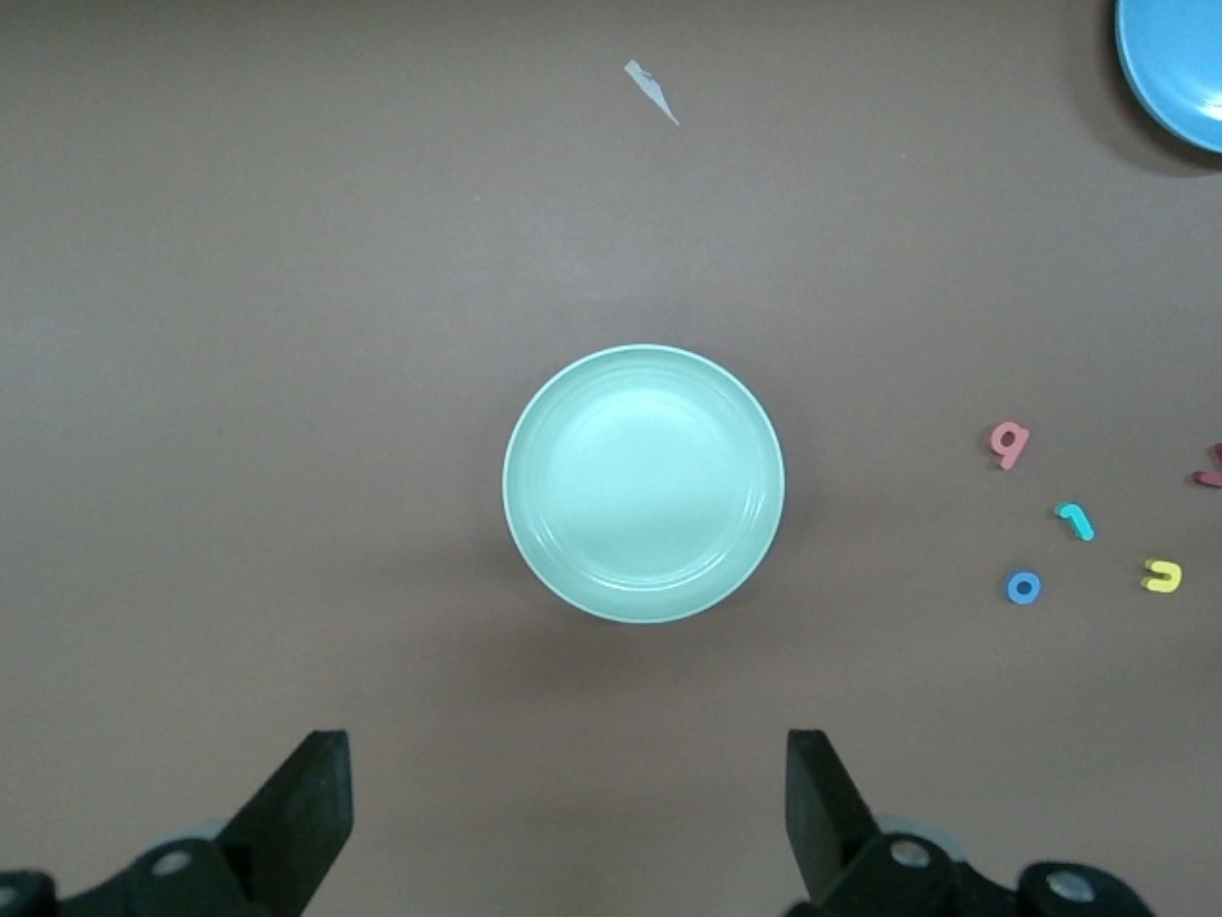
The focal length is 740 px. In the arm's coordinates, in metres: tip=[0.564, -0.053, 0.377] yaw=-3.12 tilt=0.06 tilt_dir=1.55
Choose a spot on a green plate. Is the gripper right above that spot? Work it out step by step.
Green plate: at (642, 486)
Spot straight below the gripper: (604, 476)
Offset right in the image ≈ 0.028 m
Offset up in the image ≈ -0.009 m
Image right, in the arm's axes = (cos(yaw), sin(yaw)) = (cos(-3.12), sin(-3.12)) = (-1.000, -0.022)
Image up, in the arm's axes = (-sin(yaw), cos(yaw)) = (0.022, -1.000)
Move = offset right · image right + offset up · image up = 0.028 · (-1.000, -0.022) + (-0.009) · (0.022, -1.000) = (-0.028, 0.008) m
Target = tip + move = (0.564, -0.053) + (-0.028, 0.008) = (0.536, -0.045) m
Length of the move = √((-0.028)² + 0.008²) = 0.029 m
Lined up (within 0.02 m)? 0.029 ≥ 0.02, so no
